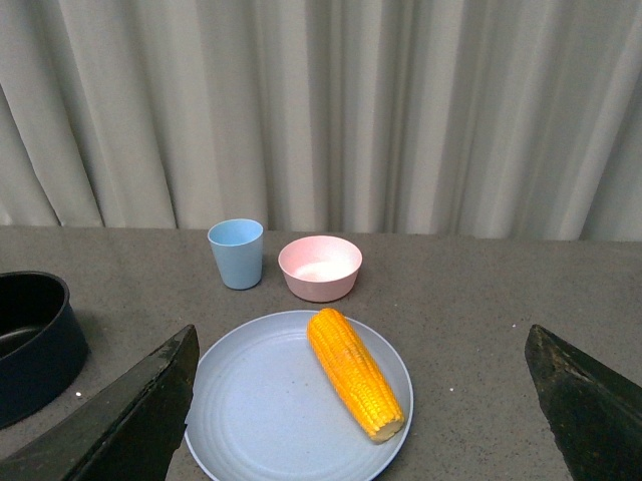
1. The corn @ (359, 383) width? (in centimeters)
About 4.8 cm.
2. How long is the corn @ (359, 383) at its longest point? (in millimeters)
That's around 150 mm.
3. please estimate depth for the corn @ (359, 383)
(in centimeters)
Somewhere near 37.7 cm.
